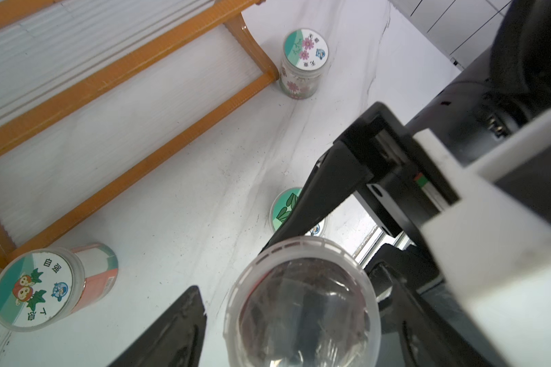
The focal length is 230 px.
Is the small flowered jar seen at 305,55's width under 100 millimeters? Reply YES or NO.
YES
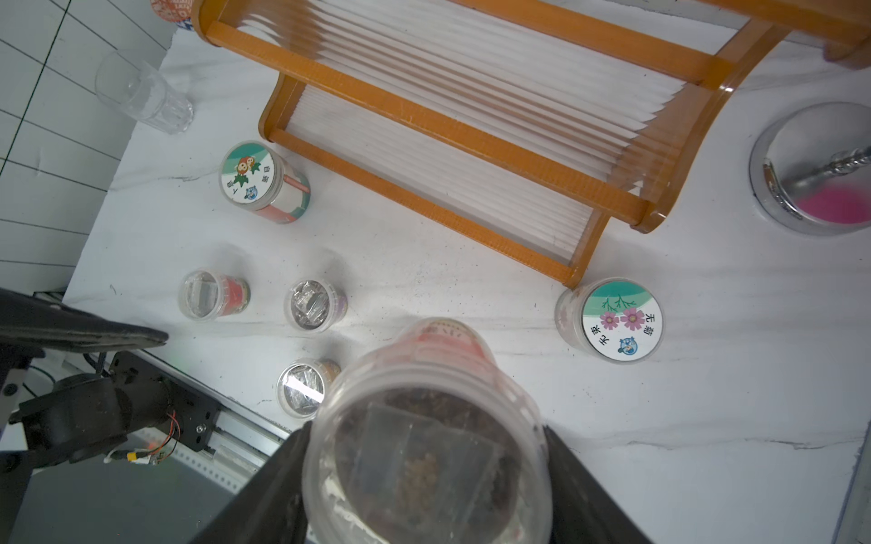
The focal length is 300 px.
Is the flower-printed jar seen at 261,184's width under 30 millimeters? Reply YES or NO.
NO
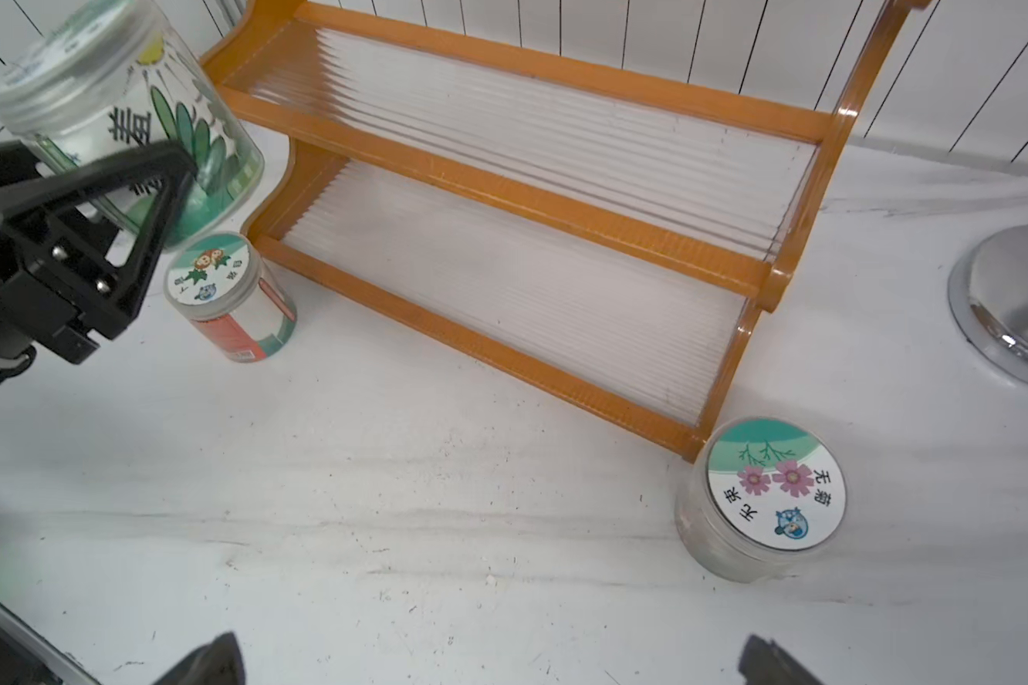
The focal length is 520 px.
Is the flower lid seen at 779,491's width under 200 millimeters? Reply YES or NO.
YES
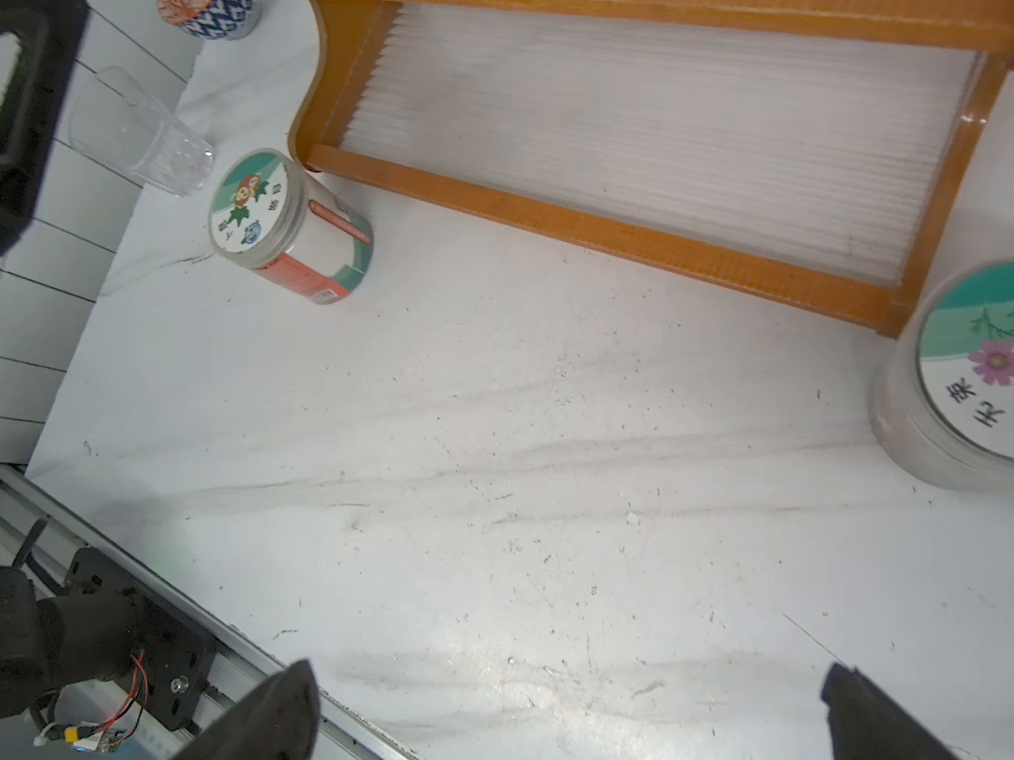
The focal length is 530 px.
Is the jar seen at 282,227's width under 60 millimeters? Reply YES or NO.
NO
